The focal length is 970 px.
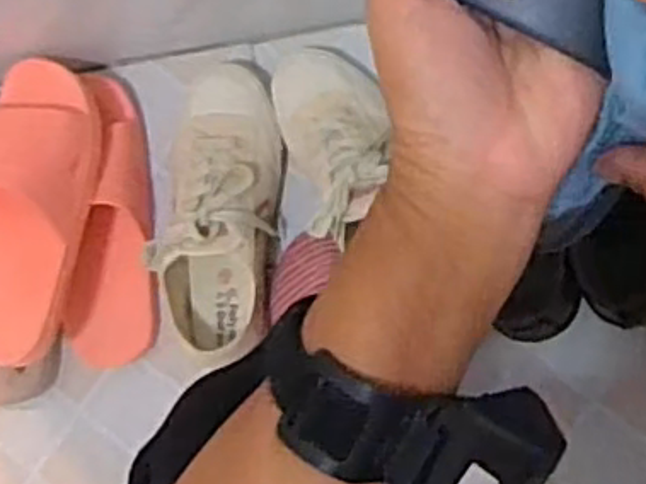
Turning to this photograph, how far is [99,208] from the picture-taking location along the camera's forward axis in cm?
85.3

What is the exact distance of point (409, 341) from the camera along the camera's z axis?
1.043 ft

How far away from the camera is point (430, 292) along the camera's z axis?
315 millimetres

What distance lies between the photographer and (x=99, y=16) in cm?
85.1

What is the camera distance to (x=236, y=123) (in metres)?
0.845

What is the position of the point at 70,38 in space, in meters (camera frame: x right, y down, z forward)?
(-0.201, -0.164, 0.844)

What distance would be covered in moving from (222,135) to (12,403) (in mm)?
324

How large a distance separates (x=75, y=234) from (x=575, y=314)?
1.357ft

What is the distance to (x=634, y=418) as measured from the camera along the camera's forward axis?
0.779 m

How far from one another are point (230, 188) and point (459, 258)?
0.508 metres

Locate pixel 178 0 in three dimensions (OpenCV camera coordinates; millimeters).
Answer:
(-120, -207, 880)

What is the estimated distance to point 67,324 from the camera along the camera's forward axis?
0.894 m

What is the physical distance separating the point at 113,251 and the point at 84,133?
0.361ft

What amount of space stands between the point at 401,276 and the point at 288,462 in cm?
7.5

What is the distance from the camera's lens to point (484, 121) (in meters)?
0.301

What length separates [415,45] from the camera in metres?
0.301

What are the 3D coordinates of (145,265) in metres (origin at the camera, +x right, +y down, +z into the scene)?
(-0.146, 0.021, 0.854)

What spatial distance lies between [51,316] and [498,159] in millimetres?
609
